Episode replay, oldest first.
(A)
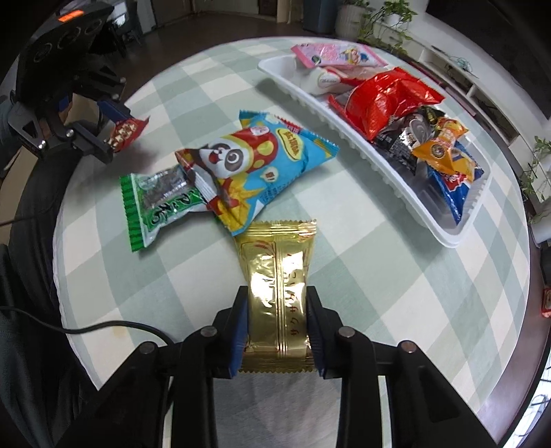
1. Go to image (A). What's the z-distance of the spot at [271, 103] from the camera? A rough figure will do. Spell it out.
one hundred ninety-six millimetres
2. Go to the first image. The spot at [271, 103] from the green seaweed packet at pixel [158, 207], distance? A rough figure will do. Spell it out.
one hundred sixty-one millimetres
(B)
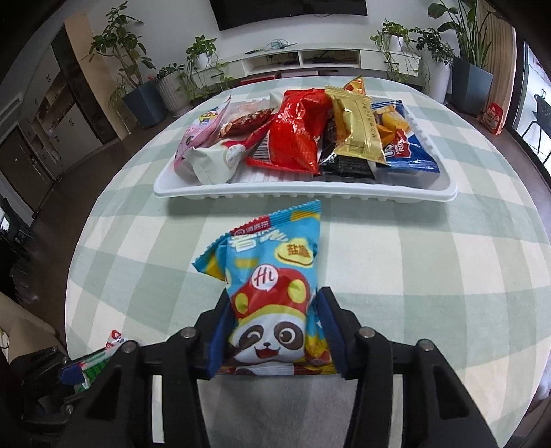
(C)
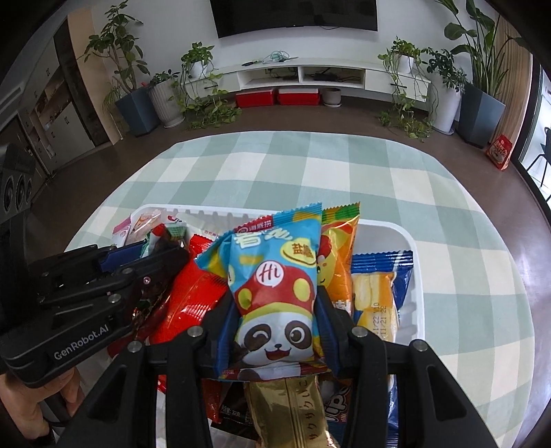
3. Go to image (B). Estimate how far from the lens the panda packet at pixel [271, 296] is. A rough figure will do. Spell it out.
eighty-nine millimetres
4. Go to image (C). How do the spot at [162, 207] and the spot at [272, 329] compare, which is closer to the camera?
the spot at [272, 329]
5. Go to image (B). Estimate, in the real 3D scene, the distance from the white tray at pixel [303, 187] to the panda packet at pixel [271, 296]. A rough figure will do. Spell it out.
eighty-three millimetres
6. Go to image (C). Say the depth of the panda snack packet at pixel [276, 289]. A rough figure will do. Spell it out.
eighty-eight millimetres
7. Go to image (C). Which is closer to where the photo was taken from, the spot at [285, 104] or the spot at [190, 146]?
the spot at [190, 146]
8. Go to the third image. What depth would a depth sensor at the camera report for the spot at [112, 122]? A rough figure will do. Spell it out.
one thousand seven hundred eighty-five millimetres
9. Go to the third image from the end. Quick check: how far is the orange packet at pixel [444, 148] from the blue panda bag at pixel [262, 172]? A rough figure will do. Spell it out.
one hundred sixty-two millimetres
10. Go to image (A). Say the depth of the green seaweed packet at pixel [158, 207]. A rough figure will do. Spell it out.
one hundred thirty millimetres
